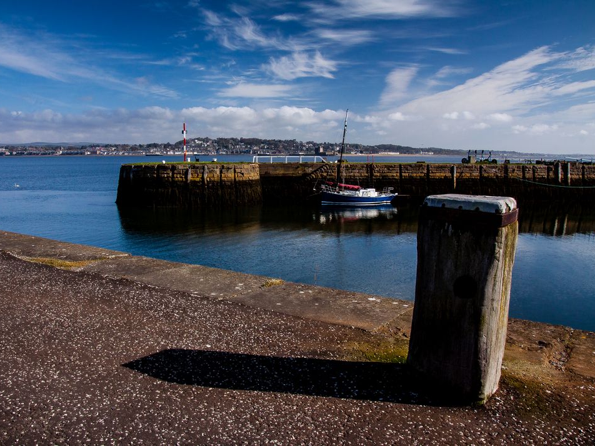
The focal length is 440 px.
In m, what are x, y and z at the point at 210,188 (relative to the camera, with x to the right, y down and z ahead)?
(-7.30, -2.90, 36.89)

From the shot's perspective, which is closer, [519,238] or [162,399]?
[162,399]

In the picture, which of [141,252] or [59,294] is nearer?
[59,294]

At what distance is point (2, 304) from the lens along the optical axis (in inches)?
221

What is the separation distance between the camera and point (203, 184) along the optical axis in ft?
120

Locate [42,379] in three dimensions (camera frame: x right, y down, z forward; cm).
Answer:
(-216, 133, 372)

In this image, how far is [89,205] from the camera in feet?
132

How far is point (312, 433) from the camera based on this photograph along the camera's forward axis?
9.86ft

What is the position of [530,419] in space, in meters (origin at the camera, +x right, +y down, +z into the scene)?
(1.66, 1.40, 3.15)

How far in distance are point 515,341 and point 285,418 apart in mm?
2717

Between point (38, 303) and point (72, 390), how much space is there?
8.68 ft

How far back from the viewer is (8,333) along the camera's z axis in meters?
4.71

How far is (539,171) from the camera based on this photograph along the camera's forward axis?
41.7 meters

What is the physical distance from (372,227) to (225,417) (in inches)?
1049

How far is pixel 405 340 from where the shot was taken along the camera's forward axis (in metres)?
4.52

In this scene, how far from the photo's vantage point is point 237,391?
3.54 metres

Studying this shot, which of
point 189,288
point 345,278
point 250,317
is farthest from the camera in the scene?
point 345,278

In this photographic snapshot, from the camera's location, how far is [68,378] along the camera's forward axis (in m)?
3.74

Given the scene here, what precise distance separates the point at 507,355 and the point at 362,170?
132 feet

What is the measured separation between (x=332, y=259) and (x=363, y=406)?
1576 centimetres

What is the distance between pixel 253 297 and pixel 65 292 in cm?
266

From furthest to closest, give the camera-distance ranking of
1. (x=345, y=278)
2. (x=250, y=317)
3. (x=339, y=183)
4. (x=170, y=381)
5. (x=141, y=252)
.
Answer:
(x=339, y=183), (x=141, y=252), (x=345, y=278), (x=250, y=317), (x=170, y=381)

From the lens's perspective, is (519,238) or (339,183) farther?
(339,183)
